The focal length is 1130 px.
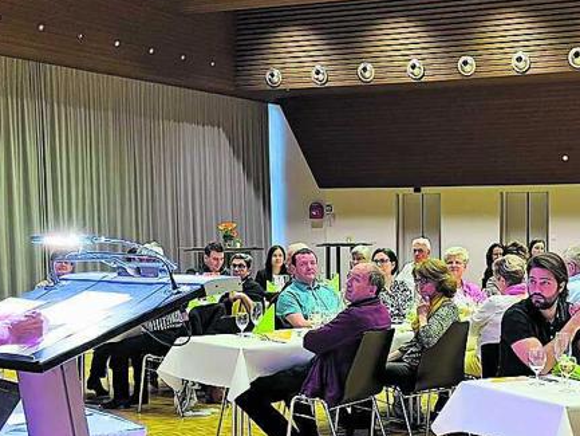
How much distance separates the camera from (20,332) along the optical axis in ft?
8.55

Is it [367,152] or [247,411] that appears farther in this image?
[367,152]

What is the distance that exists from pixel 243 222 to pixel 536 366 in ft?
44.1

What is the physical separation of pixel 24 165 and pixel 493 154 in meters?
6.57

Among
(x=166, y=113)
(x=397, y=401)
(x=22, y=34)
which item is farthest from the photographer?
(x=166, y=113)

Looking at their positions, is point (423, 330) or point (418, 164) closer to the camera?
point (423, 330)

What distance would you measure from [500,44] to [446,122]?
2658mm

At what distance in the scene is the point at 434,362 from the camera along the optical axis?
683 centimetres

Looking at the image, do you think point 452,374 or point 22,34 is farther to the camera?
point 22,34

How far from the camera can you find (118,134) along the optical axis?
1603 cm

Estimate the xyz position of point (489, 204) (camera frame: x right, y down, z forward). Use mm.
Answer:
(3111, -220, 17578)

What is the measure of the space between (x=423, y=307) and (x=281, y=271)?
15.3 ft

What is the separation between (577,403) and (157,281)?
85.2 inches

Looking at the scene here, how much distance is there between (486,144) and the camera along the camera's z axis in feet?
54.3

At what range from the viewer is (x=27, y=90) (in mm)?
14757

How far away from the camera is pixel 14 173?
14605 millimetres

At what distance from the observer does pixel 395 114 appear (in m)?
16.8

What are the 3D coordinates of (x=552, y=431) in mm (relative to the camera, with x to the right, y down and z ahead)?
(1036, 844, 4379)

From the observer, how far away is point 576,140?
51.8 feet

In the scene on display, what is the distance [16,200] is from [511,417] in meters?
10.9

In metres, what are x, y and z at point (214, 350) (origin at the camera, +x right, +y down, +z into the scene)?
(-0.45, 0.81, 6.98)

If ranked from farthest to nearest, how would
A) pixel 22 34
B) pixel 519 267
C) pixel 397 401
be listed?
pixel 22 34, pixel 397 401, pixel 519 267

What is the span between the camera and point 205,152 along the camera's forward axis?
17325 mm
